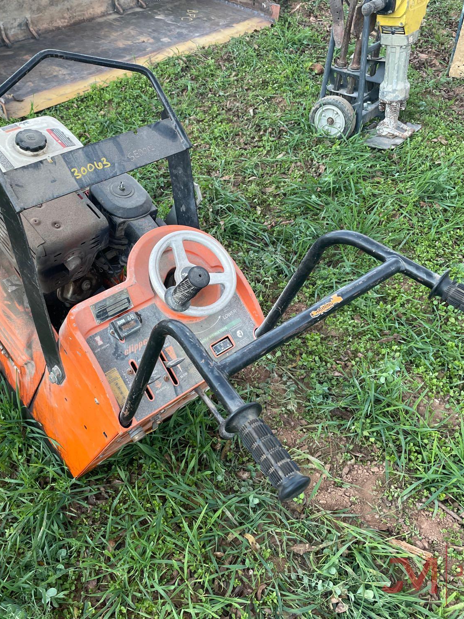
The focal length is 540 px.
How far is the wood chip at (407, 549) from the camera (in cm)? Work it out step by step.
Edges: (389, 539), (431, 557)
Real size ~ 19.6 cm
Apparent size = sqrt((431 - 389)**2 + (557 - 539)**2) = 46 px
Depth = focal length * real size / apparent size = 540 * 19.6 / 46 = 230.1 cm
